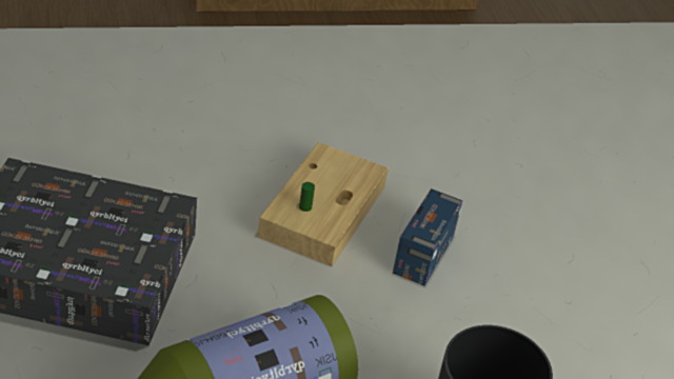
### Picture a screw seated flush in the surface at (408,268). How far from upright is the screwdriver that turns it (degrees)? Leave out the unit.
90

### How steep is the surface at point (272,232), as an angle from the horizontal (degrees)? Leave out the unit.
90

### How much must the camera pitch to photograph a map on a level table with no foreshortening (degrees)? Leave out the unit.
50

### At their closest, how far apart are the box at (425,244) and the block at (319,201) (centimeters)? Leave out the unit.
4.3

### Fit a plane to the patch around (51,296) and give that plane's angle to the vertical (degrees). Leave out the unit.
0

